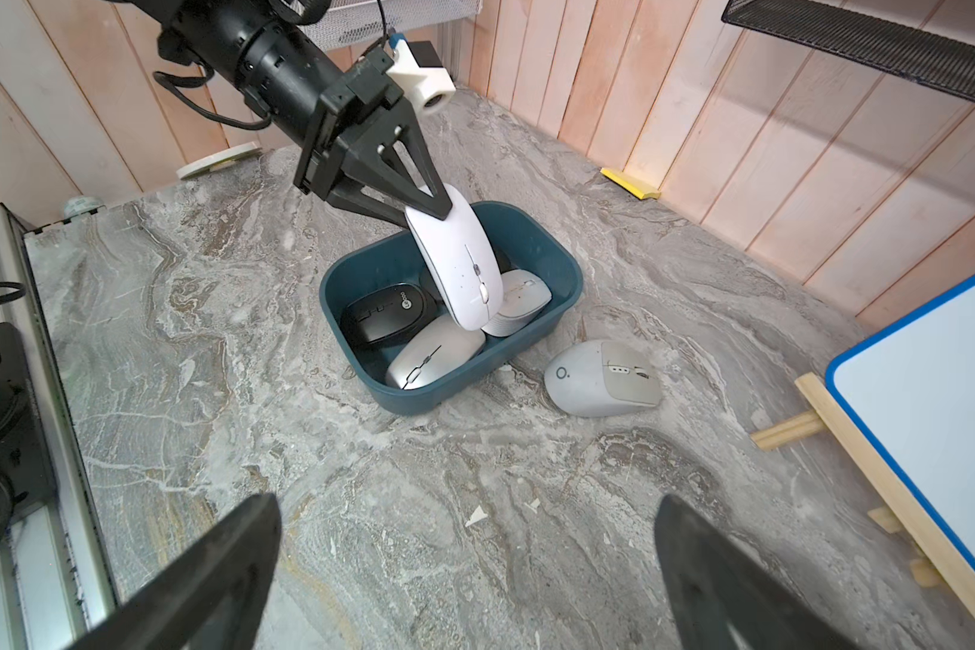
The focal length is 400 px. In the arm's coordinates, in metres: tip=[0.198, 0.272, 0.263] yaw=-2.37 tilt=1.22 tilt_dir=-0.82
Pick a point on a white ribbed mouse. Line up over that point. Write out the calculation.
White ribbed mouse: at (523, 299)
Where the gripper would land: (449, 632)
Offset right in the picture ~ 0.066 m
Offset up in the picture ~ 0.259 m
Picture right, in the arm's axes = (cos(yaw), sin(yaw)) = (cos(-2.37), sin(-2.37)) = (-0.717, -0.697)
Picture up, in the arm's axes = (-sin(yaw), cos(yaw)) = (0.697, -0.717)
Move = offset right * picture right + offset up * picture up = 0.066 * (-0.717, -0.697) + 0.259 * (0.697, -0.717) = (0.133, -0.232) m
New position = tip + move = (0.198, 0.272) + (0.133, -0.232) = (0.331, 0.040) m
Length of the move = sqrt(0.133**2 + (-0.232)**2) = 0.267 m
Lined up before moving (within 0.02 m)? 0.267 >= 0.02, so no
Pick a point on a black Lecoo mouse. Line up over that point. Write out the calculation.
Black Lecoo mouse: at (383, 313)
Where the gripper would land: (449, 632)
Offset right in the picture ~ -0.078 m
Offset up in the picture ~ 0.234 m
Picture right, in the arm's axes = (cos(yaw), sin(yaw)) = (cos(-2.37), sin(-2.37)) = (-0.717, -0.697)
Picture up, in the arm's axes = (-sin(yaw), cos(yaw)) = (0.697, -0.717)
Move = offset right * picture right + offset up * picture up = -0.078 * (-0.717, -0.697) + 0.234 * (0.697, -0.717) = (0.219, -0.113) m
New position = tip + move = (0.198, 0.272) + (0.219, -0.113) = (0.417, 0.159) m
Length of the move = sqrt(0.219**2 + (-0.113)**2) = 0.246 m
Lined up before moving (within 0.02 m)? 0.246 >= 0.02, so no
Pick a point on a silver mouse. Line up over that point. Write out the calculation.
Silver mouse: at (433, 355)
Where the gripper would land: (449, 632)
Offset right in the picture ~ -0.025 m
Offset up in the picture ~ 0.191 m
Picture right, in the arm's axes = (cos(yaw), sin(yaw)) = (cos(-2.37), sin(-2.37)) = (-0.717, -0.697)
Picture up, in the arm's axes = (-sin(yaw), cos(yaw)) = (0.697, -0.717)
Move = offset right * picture right + offset up * picture up = -0.025 * (-0.717, -0.697) + 0.191 * (0.697, -0.717) = (0.151, -0.120) m
New position = tip + move = (0.198, 0.272) + (0.151, -0.120) = (0.349, 0.152) m
Length of the move = sqrt(0.151**2 + (-0.120)**2) = 0.193 m
Lined up before moving (within 0.02 m)? 0.193 >= 0.02, so no
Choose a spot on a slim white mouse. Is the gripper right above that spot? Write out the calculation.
Slim white mouse: at (463, 269)
Where the gripper would land: (449, 632)
Offset right in the picture ~ 0.000 m
Offset up in the picture ~ 0.189 m
Picture right, in the arm's axes = (cos(yaw), sin(yaw)) = (cos(-2.37), sin(-2.37)) = (-0.717, -0.697)
Picture up, in the arm's axes = (-sin(yaw), cos(yaw)) = (0.697, -0.717)
Move = offset right * picture right + offset up * picture up = 0.000 * (-0.717, -0.697) + 0.189 * (0.697, -0.717) = (0.132, -0.136) m
New position = tip + move = (0.198, 0.272) + (0.132, -0.136) = (0.330, 0.136) m
Length of the move = sqrt(0.132**2 + (-0.136)**2) = 0.190 m
Lined up (within 0.02 m)? 0.190 >= 0.02, so no
